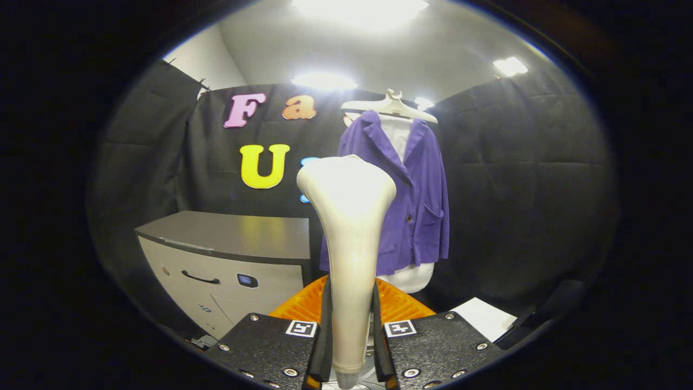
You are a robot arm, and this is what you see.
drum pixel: drum not visible
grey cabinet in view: YES
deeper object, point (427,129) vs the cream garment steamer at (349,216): point (427,129)
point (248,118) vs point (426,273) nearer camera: point (426,273)
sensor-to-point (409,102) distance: 1278 mm
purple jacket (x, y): (420,200)
